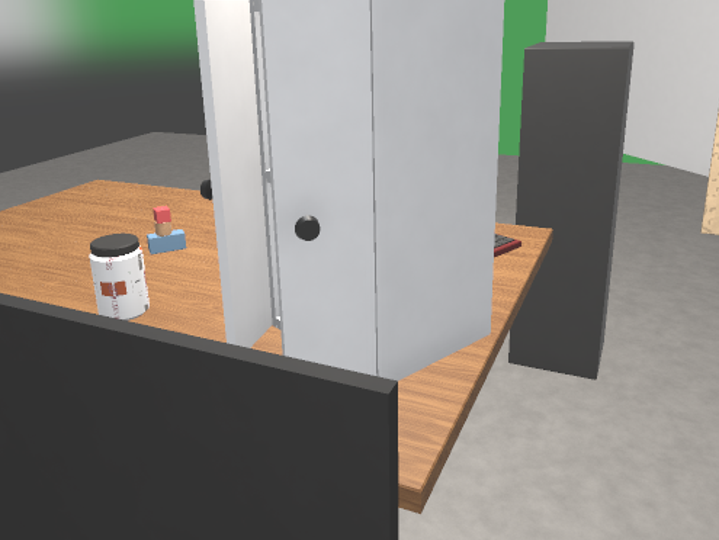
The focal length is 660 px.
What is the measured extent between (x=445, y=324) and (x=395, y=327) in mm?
95

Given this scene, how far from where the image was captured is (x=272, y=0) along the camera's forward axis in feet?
2.047

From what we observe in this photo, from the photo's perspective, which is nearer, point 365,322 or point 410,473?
point 410,473

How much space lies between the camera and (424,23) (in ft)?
2.365

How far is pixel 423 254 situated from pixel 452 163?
0.120 m

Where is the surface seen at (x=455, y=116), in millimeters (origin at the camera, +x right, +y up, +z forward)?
(117, 187, 796)

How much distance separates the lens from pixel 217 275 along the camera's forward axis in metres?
1.200

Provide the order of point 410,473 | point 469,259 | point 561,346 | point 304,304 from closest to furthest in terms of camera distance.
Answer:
point 410,473
point 304,304
point 469,259
point 561,346

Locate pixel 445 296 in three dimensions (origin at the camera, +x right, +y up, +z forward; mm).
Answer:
(113, -35, 880)

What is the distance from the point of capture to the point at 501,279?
115.4 cm

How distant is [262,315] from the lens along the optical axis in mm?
970

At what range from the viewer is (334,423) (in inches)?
21.52

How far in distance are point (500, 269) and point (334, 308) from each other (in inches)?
20.16

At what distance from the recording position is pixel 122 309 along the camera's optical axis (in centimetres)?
102.3

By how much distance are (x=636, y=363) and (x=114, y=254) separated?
1.981m

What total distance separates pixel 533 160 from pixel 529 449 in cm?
88.1

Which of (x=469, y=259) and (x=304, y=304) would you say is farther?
(x=469, y=259)

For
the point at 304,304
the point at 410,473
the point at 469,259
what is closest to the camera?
the point at 410,473

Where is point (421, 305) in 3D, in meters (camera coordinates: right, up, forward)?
(0.080, -0.045, 0.853)

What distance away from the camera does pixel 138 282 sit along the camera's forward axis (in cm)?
102.7

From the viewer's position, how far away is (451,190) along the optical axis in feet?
2.719

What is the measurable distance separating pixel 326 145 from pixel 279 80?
0.281ft
